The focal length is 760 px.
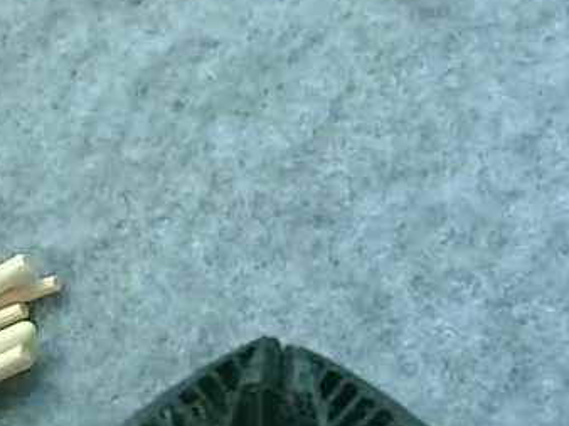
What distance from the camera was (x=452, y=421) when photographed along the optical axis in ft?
0.497

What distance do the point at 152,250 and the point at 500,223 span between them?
8.2 centimetres

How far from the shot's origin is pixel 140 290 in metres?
0.182

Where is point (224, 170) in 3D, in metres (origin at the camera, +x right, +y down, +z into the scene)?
(-0.015, -0.010, 0.187)

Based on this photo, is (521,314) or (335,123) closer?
(521,314)

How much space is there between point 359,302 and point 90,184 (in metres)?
0.078

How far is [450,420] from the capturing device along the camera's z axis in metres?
0.152

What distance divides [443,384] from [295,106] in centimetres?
7.6

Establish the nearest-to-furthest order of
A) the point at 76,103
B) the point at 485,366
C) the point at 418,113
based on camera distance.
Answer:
the point at 485,366 → the point at 418,113 → the point at 76,103

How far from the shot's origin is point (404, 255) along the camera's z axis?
0.166m

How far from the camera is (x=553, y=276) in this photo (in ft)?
0.509

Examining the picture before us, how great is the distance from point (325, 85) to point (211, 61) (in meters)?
0.033

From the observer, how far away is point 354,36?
0.622 ft

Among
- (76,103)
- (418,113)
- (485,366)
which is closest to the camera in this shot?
(485,366)

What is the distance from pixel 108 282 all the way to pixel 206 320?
2.8 cm

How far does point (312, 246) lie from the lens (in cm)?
17.3

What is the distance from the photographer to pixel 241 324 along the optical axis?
0.172 metres

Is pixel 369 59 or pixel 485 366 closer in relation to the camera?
pixel 485 366

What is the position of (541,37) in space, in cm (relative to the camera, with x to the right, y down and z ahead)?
(6.0, -4.1, 17.5)

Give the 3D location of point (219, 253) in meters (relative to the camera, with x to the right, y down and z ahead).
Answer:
(-0.015, 0.010, 0.180)

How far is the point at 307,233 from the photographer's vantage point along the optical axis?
175 mm

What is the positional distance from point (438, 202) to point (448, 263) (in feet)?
0.047

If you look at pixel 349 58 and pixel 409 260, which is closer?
pixel 409 260
